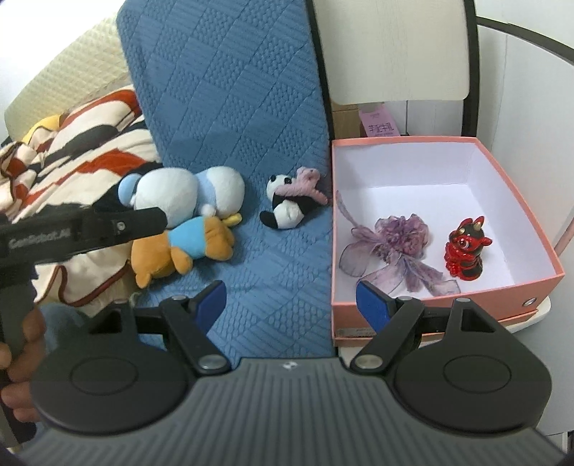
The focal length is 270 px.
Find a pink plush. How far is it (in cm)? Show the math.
Position in the image: (304, 183)
Edge pixels: (301, 195), (307, 167)
Size in the image = √((307 - 301)² + (195 - 167)²) = 29 px
True size ≈ 4.9 cm
Distance from the camera = focal length × true size / size in the image = 270 × 4.9 / 29 = 45.6 cm
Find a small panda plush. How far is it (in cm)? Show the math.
Position in the image: (293, 198)
Edge pixels: (284, 174), (298, 224)
Size in the image = √((298 - 284)² + (224 - 174)²) = 52 px
True size ≈ 9.7 cm
Distance from the camera = focal length × true size / size in the image = 270 × 9.7 / 52 = 50.4 cm
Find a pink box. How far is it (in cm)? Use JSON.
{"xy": [443, 180], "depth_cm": 49.0}
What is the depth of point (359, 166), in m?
0.495
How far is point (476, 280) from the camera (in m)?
0.341
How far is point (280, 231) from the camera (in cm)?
48.8
